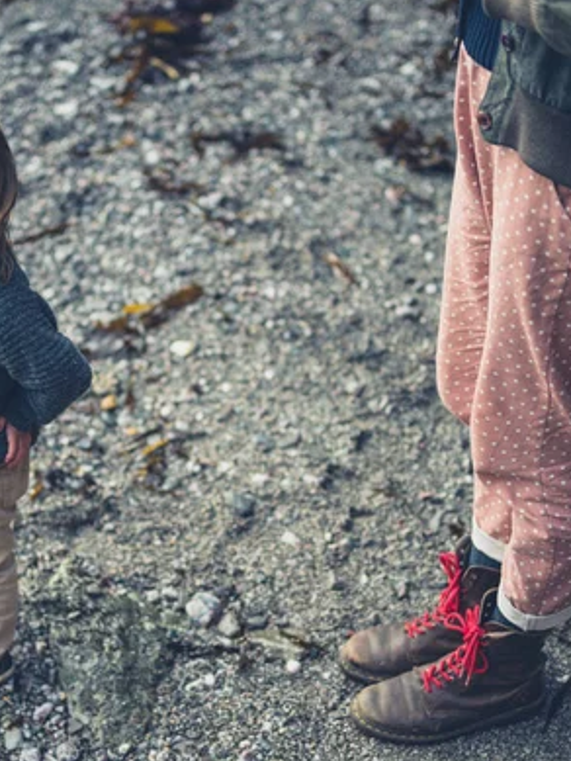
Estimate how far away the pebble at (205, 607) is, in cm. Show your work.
Opposite edges: (184, 609), (222, 609)
Real size ≈ 11.7 cm
Apparent size = 222 - 184 = 38 px
Focal length ≈ 1020 px
Depth = focal length * real size / apparent size = 1020 * 11.7 / 38 = 314.1 cm
